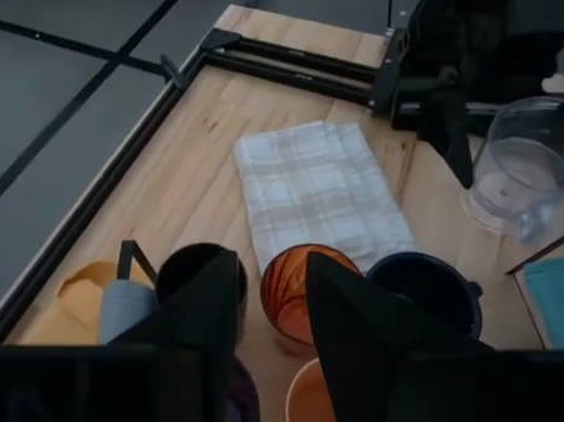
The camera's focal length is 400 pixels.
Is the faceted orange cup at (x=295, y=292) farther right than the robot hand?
yes

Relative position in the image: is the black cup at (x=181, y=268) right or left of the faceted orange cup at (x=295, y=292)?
left

